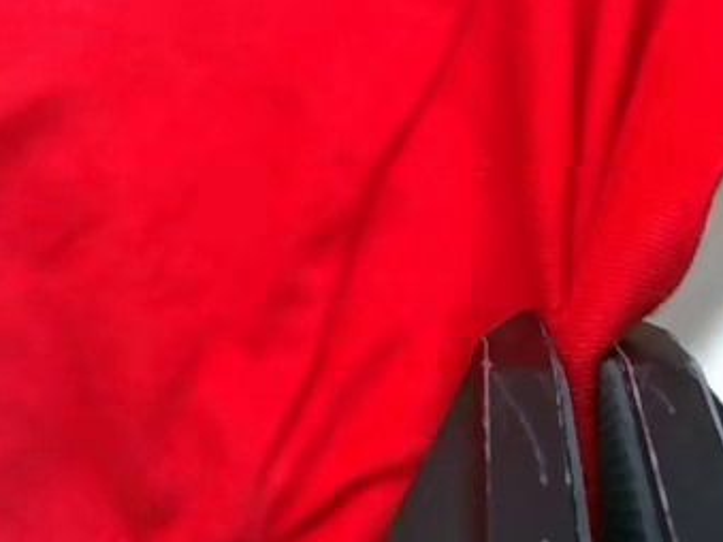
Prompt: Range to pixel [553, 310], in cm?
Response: 8.5 centimetres

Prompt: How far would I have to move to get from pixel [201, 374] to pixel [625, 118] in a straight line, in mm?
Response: 61 millimetres

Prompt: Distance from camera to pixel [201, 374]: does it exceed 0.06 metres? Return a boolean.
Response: true

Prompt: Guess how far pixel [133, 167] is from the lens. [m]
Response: 0.123 metres

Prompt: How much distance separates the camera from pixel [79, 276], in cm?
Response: 11.7 centimetres

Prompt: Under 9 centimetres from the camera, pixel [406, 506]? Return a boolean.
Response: true

